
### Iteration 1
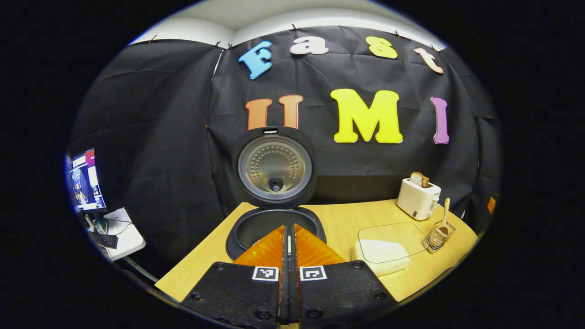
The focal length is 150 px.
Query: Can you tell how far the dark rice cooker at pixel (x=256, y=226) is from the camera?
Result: about 34.9 centimeters
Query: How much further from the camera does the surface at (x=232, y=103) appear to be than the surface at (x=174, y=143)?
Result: about 14.8 centimeters
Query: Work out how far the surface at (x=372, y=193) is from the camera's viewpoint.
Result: about 64.5 centimeters

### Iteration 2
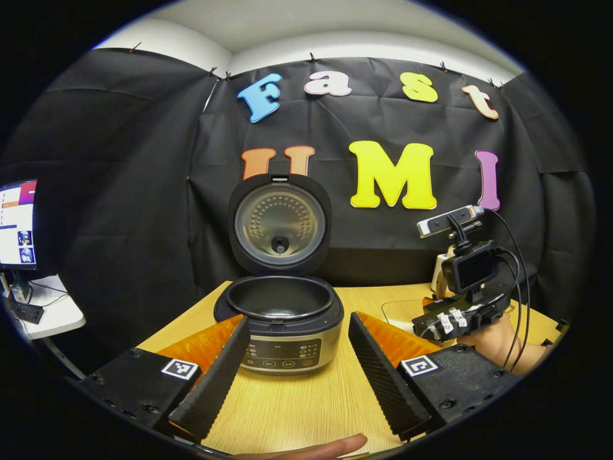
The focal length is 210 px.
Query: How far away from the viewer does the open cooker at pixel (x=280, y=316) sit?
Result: about 26.3 centimeters
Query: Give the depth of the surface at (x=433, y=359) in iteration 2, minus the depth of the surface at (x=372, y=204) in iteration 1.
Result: -56.5 centimeters

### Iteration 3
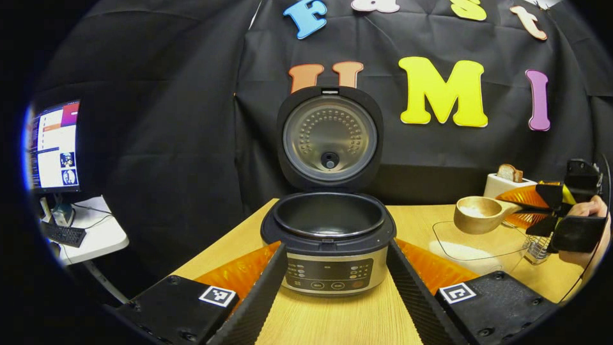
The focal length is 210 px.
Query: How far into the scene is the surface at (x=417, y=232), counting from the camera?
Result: about 47.8 centimeters
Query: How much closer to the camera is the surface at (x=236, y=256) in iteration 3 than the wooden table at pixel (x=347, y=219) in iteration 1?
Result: 12.9 centimeters

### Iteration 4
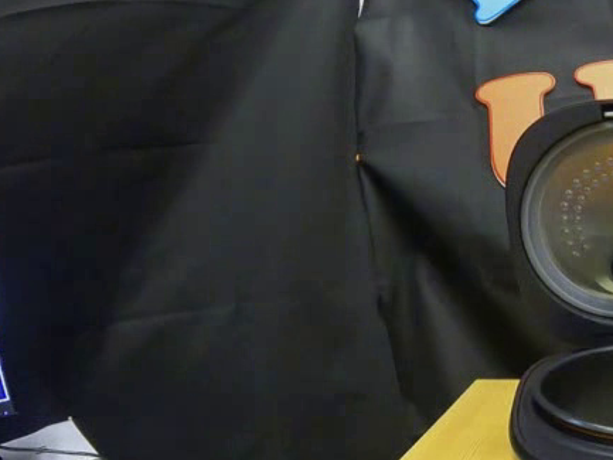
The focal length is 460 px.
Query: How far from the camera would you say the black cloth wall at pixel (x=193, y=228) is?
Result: about 79.1 centimeters
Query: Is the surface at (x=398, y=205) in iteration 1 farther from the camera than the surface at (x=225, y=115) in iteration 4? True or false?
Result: false
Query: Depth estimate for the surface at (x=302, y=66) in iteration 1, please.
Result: about 60.3 centimeters
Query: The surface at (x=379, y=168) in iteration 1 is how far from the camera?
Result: about 59.2 centimeters
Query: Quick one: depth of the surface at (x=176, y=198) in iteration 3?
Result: about 71.5 centimeters
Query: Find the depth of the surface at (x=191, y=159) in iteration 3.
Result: about 74.4 centimeters
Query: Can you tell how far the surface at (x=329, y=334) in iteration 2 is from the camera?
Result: about 24.9 centimeters
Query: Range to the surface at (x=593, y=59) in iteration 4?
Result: about 64.3 centimeters
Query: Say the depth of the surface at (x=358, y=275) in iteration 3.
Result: about 24.0 centimeters
